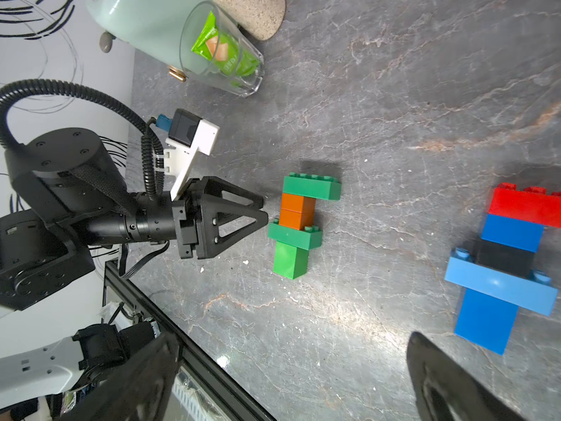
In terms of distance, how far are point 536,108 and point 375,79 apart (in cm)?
13.8

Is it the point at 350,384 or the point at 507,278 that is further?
the point at 350,384

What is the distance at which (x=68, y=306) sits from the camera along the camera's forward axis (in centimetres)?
69.5

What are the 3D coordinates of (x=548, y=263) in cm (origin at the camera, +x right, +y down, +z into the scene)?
(21.2, 3.9, 17.5)

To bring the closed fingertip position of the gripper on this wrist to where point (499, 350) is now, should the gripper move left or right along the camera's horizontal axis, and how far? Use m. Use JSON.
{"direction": "right", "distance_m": 0.161}

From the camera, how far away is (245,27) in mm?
325

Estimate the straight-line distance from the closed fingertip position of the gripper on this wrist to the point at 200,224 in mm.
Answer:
190

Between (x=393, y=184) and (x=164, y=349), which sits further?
(x=393, y=184)

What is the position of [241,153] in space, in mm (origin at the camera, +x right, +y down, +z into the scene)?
(-61, -85, 380)

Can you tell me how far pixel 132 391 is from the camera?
0.238 feet

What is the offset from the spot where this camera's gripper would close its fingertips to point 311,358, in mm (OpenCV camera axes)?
(36, 129, 211)

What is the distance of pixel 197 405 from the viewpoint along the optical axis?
1.472ft

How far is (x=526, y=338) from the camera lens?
0.602 ft

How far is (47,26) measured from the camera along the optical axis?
0.538 metres

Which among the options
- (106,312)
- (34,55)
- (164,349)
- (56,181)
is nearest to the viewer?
(164,349)

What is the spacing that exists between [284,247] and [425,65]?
0.235m

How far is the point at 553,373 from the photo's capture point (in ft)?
0.573

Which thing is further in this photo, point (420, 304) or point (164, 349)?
point (420, 304)

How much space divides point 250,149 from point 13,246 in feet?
0.886

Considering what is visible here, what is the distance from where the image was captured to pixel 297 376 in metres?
0.320

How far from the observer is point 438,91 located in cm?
21.8

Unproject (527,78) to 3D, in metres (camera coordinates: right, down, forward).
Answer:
(0.201, -0.100, 0.181)

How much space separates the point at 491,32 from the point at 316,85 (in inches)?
6.74

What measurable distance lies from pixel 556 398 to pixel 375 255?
0.538ft

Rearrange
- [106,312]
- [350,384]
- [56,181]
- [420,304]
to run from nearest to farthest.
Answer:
[56,181], [420,304], [350,384], [106,312]

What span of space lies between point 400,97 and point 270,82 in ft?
0.608

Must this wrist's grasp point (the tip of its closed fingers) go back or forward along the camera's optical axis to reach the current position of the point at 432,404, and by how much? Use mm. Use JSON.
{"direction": "back", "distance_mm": 17}
